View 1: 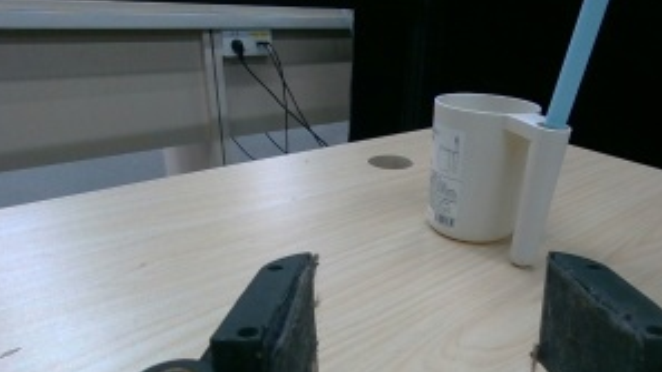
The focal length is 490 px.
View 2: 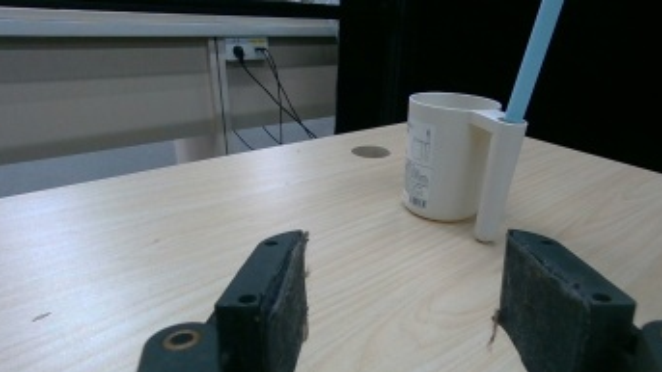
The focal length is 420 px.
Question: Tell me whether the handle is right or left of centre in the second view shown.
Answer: Right.

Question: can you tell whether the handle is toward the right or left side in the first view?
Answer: Right.

